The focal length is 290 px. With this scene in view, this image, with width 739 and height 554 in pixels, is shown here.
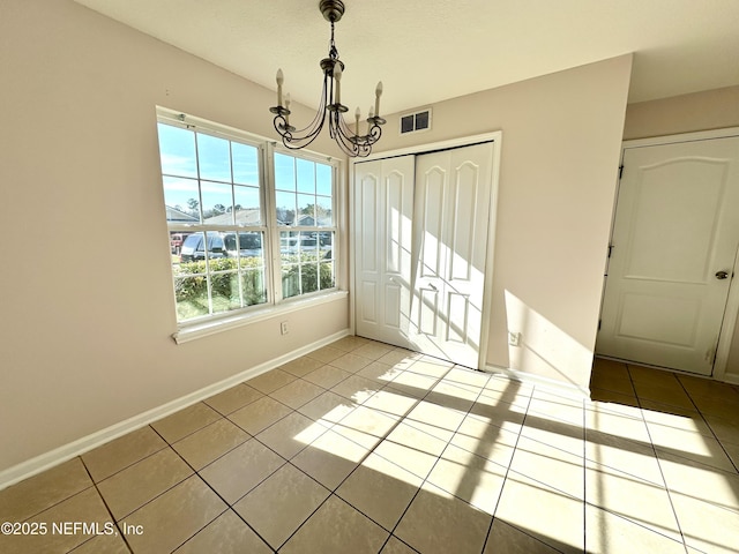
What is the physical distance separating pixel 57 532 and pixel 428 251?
9.72 feet

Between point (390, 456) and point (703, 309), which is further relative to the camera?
point (703, 309)

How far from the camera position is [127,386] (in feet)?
6.24

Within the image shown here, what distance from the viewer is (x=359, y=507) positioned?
1402mm

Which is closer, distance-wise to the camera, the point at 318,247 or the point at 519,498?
the point at 519,498

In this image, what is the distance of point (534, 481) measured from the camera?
155 cm

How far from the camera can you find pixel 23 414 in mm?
1549

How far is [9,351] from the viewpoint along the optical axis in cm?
149

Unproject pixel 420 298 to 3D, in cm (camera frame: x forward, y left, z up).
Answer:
(311, -55, -23)

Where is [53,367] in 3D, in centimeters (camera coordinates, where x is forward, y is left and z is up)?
(163, 178, -51)

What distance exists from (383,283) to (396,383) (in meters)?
1.18

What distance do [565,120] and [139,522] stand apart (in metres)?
3.56

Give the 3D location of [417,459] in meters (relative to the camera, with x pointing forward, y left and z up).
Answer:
(1.71, -0.28, -1.08)

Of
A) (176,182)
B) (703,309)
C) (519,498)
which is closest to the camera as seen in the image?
(519,498)

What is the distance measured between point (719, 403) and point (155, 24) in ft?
15.7

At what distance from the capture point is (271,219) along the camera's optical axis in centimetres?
270

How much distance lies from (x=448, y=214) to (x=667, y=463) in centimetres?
225

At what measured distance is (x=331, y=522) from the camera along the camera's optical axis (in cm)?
133

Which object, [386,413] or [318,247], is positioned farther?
[318,247]

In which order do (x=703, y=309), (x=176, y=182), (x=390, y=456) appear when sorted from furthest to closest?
1. (x=703, y=309)
2. (x=176, y=182)
3. (x=390, y=456)

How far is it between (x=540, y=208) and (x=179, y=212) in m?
2.83

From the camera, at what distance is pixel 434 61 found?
2.08 metres

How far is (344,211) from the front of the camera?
3439 millimetres
